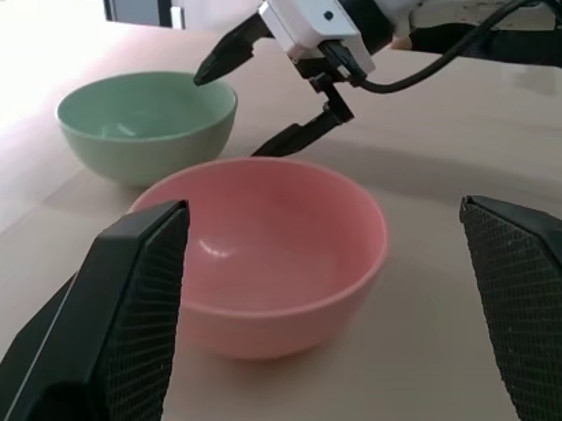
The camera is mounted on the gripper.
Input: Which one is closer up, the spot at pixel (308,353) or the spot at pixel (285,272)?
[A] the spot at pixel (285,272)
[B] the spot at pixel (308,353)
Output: B
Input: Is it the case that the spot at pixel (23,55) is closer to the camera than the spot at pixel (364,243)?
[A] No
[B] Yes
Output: A
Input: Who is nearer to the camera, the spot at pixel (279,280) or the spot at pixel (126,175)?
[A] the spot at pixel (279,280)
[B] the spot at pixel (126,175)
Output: A
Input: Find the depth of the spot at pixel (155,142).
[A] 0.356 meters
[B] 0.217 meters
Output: A
